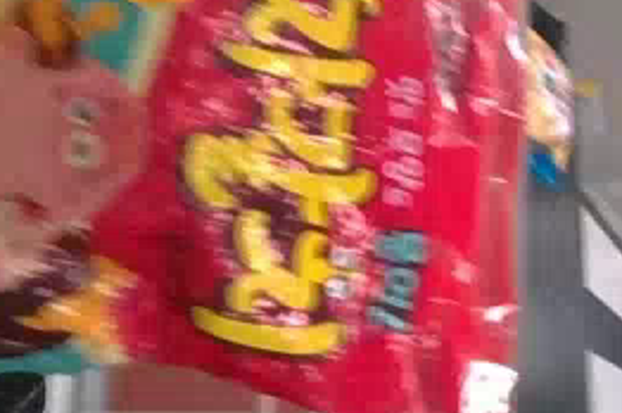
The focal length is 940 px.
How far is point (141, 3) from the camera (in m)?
0.290
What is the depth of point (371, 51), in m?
0.301
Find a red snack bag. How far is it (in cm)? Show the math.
Position in the image: (312, 229)
Edges: (128, 186), (512, 200)
Size in pixels = √((512 − 128)² + (200 − 186)²) = 384 px
Physical size ≈ 12.2 cm
Depth = focal length × physical size ÷ size in pixels = 940 × 12.2 ÷ 384 = 29.9 cm
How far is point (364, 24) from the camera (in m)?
0.304
